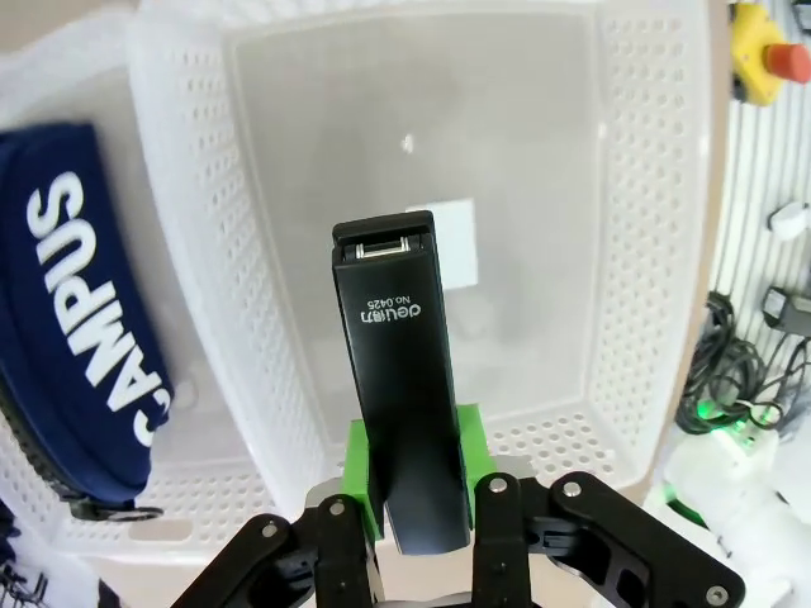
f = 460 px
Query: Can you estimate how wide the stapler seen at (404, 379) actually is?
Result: 2.7 centimetres.
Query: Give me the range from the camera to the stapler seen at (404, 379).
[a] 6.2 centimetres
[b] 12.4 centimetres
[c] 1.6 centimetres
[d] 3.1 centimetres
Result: [b] 12.4 centimetres
